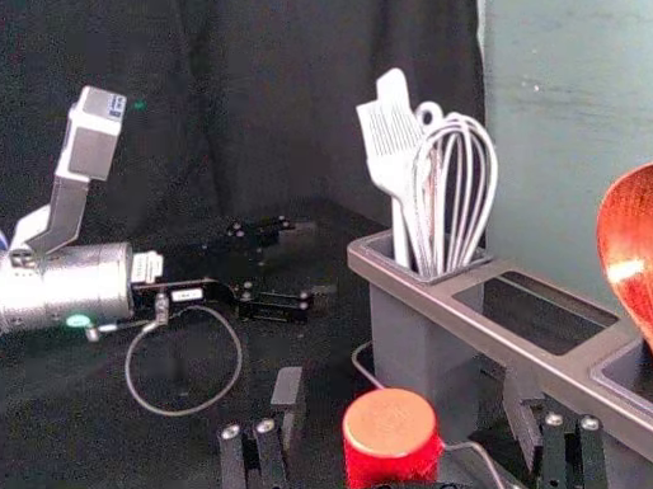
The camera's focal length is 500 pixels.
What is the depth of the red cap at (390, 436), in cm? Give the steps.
Actual span ≈ 2.9 cm
Edge pixels: (343, 443), (439, 429)
Span in the image = √((439 - 343)² + (443 - 429)²) = 97 px
Depth = focal length · actual span / span in the image = 500 · 2.9 / 97 = 14.9 cm
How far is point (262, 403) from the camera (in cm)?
40.2
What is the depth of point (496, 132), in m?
0.92
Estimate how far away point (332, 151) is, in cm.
89.9
